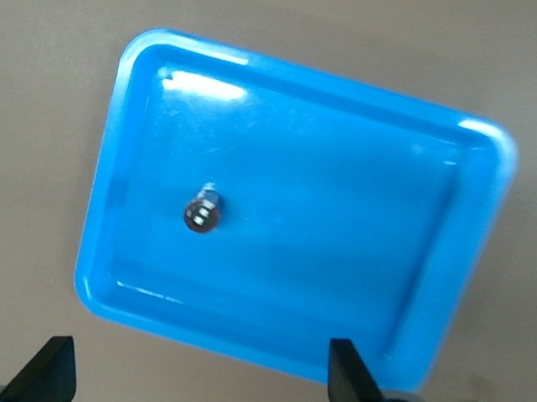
width of the tray in scene: 33.1 cm.
